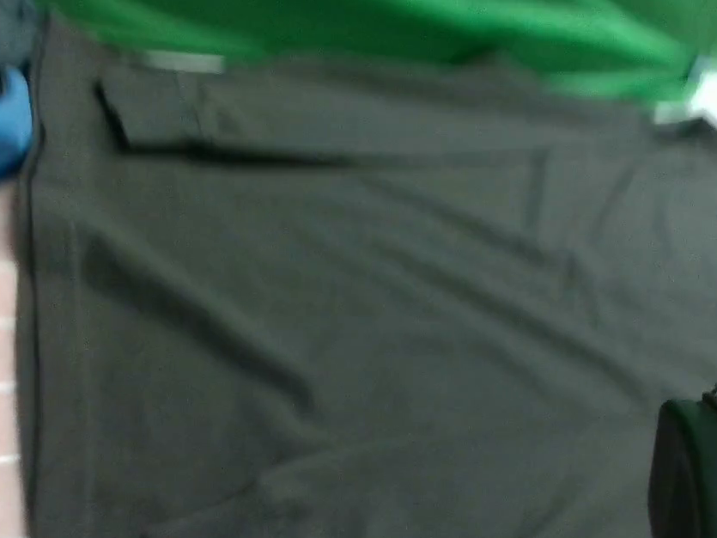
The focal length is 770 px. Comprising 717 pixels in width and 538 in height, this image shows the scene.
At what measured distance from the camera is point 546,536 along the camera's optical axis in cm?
38.0

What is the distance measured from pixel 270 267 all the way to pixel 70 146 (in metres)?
0.144

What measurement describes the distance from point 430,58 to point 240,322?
0.365 meters

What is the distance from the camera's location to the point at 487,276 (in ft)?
1.683

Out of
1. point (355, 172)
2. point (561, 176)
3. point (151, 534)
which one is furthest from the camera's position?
point (561, 176)

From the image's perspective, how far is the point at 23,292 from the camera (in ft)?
1.359

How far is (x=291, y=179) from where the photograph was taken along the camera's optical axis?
53.4cm

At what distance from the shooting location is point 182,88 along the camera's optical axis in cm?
57.4

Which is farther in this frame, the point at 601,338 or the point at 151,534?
the point at 601,338

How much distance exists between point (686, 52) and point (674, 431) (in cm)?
78.4

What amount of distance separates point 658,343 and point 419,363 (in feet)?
0.586

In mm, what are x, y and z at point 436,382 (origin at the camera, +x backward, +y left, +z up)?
(-436, -44, -64)

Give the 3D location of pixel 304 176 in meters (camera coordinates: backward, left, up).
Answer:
(-0.541, 0.037, 0.064)

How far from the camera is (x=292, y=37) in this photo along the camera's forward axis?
25.34 inches

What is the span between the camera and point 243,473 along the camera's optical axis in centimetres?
36.9

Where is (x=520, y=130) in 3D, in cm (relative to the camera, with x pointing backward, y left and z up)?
(-66.8, -14.2, 12.2)

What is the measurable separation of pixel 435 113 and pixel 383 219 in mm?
160

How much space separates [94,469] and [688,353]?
0.372 metres

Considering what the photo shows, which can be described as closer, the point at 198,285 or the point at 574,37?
the point at 198,285

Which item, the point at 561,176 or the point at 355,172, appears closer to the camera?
the point at 355,172

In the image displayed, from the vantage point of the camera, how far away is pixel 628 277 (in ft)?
1.817

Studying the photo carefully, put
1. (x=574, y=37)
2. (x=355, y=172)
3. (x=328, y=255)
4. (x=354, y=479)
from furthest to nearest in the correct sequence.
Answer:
(x=574, y=37) → (x=355, y=172) → (x=328, y=255) → (x=354, y=479)

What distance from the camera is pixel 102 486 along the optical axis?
349 mm
